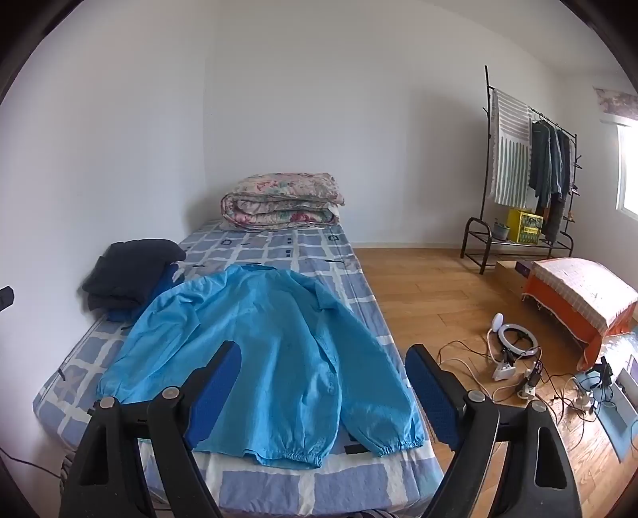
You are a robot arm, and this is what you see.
Prompt: what is distance of pixel x=181, y=372 to the camera
(Unit: inches) Round it.
Response: 18

Prompt: How far does pixel x=244, y=438 lie from the point of view of this shot, in inches? Round it.
Response: 13

Prompt: Pixel x=292, y=156 vs pixel x=126, y=187, which is nearer the lens?
Response: pixel x=126, y=187

